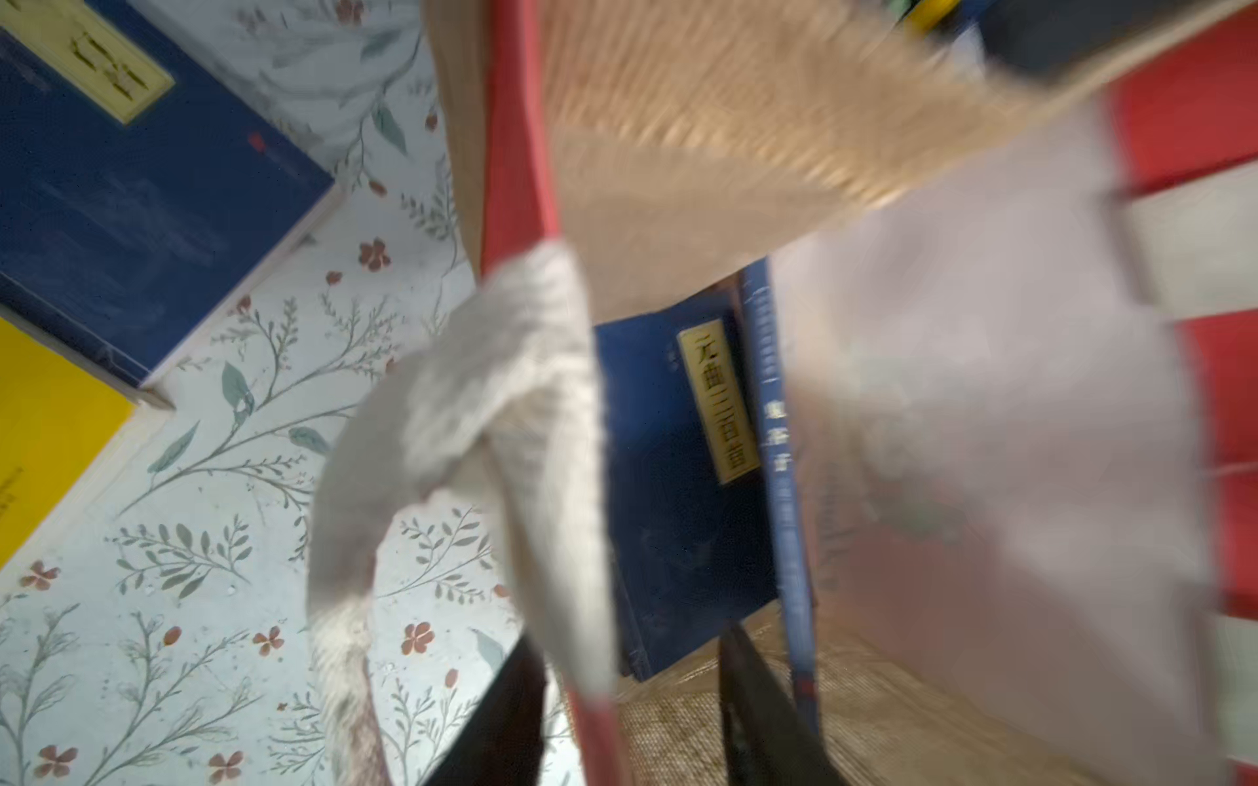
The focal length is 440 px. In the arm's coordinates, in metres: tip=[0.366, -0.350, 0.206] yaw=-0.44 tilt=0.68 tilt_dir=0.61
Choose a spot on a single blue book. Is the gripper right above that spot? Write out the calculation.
Single blue book: at (135, 203)
Spot straight below the gripper: (514, 515)
Gap right in the picture ~ -0.179 m
Gap up in the picture ~ 0.148 m
Picture right, in the arm's axes = (cos(yaw), sin(yaw)) = (cos(-0.44), sin(-0.44)) = (0.905, -0.426)
Picture up, in the arm's axes = (-sin(yaw), cos(yaw)) = (0.426, 0.905)
Move = gap right * picture right + gap up * picture up = -0.179 * (0.905, -0.426) + 0.148 * (0.426, 0.905) = (-0.099, 0.210) m
Target = tip + move = (0.366, -0.350) + (-0.099, 0.210) = (0.267, -0.140) m
Distance to move = sqrt((-0.099)**2 + 0.210**2) = 0.232 m
Lined up (within 0.02 m)? 0.232 >= 0.02, so no
